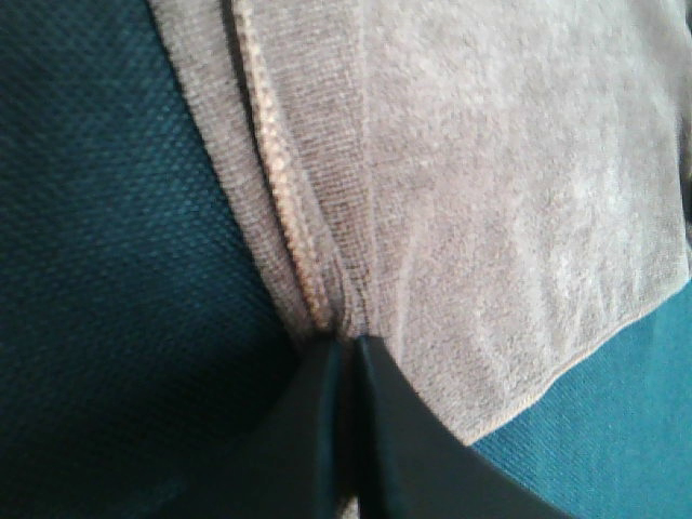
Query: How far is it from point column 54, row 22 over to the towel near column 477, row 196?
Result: 11.1 centimetres
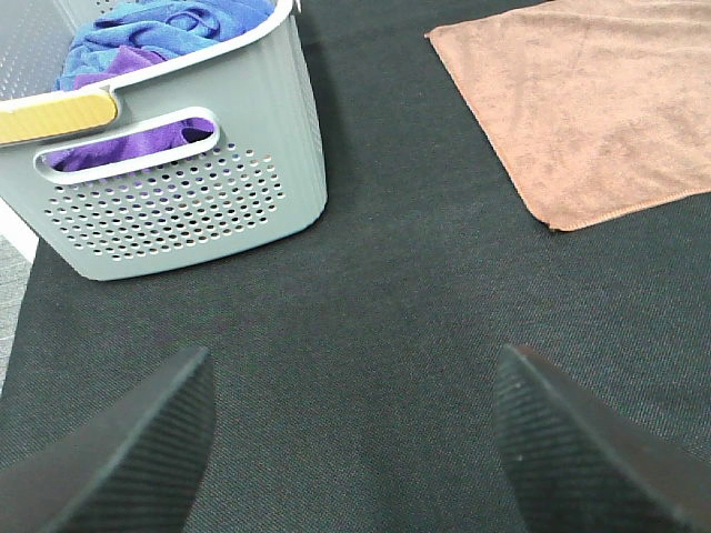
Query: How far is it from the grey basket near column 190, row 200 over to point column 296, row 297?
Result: 10.9 centimetres
